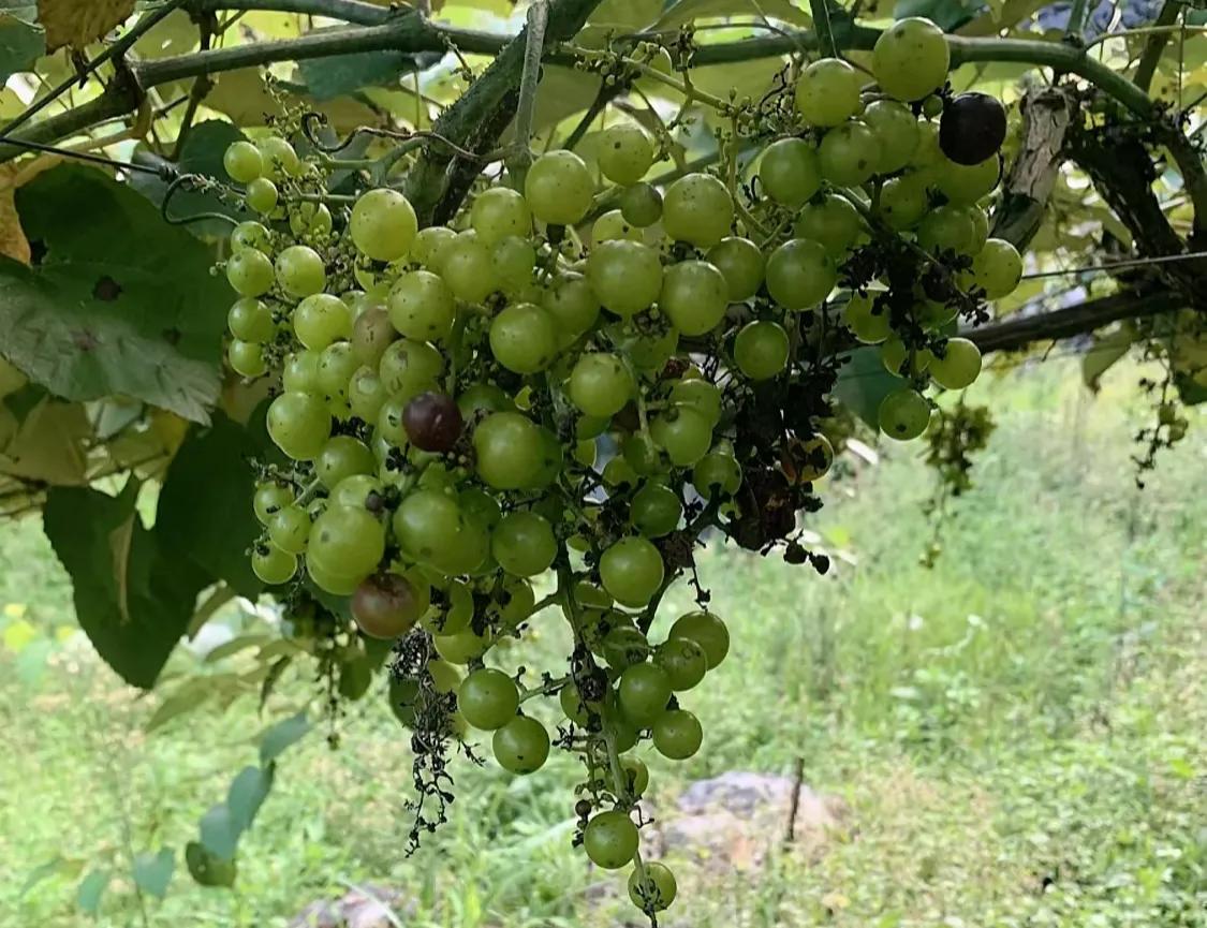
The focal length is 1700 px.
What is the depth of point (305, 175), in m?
0.398
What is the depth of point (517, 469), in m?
0.328
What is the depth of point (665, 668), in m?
0.372
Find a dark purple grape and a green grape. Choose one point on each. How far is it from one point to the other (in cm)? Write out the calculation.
Dark purple grape: pixel (972, 128), depth ≈ 36.8 cm
Green grape: pixel (911, 59), depth ≈ 36.2 cm
Offset in the image plane ≈ 2.0 cm
Depth offset = 36.8 − 36.2 = 0.6 cm
Total distance = √(offset in the image plane² + depth offset²) = √(2.0² + 0.6²) = 2.1 cm
